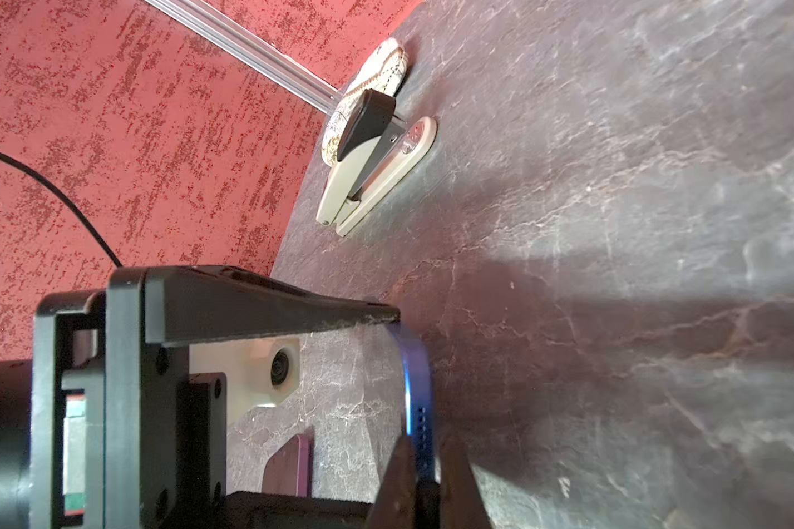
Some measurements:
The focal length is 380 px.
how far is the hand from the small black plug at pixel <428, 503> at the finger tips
about 1.6 cm
